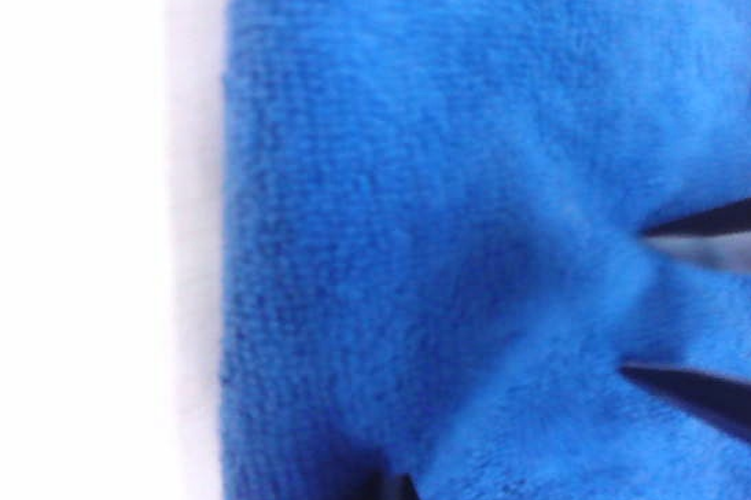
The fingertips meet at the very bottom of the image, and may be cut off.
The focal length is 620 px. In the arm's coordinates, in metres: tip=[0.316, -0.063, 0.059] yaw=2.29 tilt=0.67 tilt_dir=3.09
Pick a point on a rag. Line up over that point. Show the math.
Rag: at (453, 177)
Where the gripper would land: (373, 464)
Gap right in the image ≈ 0.014 m
Gap up in the image ≈ 0.046 m
Image right, in the arm's axes = (cos(yaw), sin(yaw)) = (cos(2.29), sin(2.29)) = (-0.659, 0.752)
Image up, in the arm's axes = (-sin(yaw), cos(yaw)) = (-0.752, -0.659)
Move = gap right × image right + gap up × image up = 0.014 × (-0.659, 0.752) + 0.046 × (-0.752, -0.659) = (-0.044, -0.020) m
Target = tip + move = (0.316, -0.063) + (-0.044, -0.020) = (0.272, -0.083) m
Length of the move = √((-0.044)² + (-0.020)²) = 0.048 m
Lined up to begin with (within 0.02 m)? 0.048 ≥ 0.02, so no
